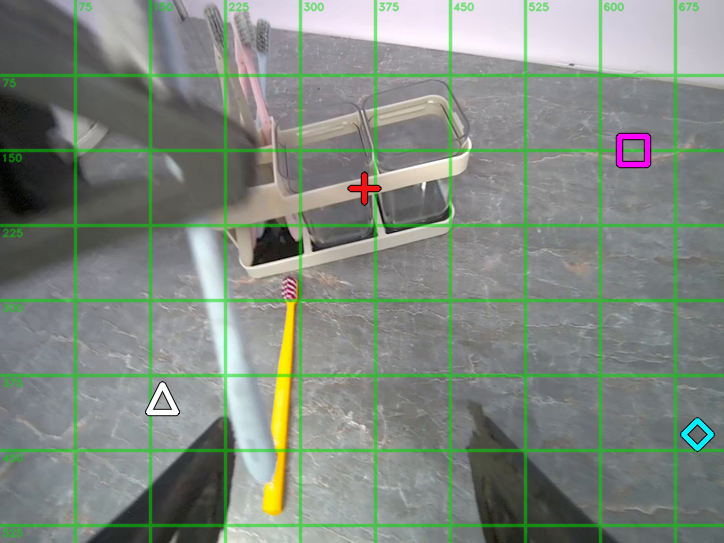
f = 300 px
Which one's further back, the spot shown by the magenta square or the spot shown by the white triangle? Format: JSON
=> {"answer": "spot shown by the magenta square"}
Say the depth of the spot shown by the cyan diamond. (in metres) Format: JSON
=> {"answer_m": 0.233}
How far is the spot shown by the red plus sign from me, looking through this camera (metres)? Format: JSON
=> {"answer_m": 0.248}
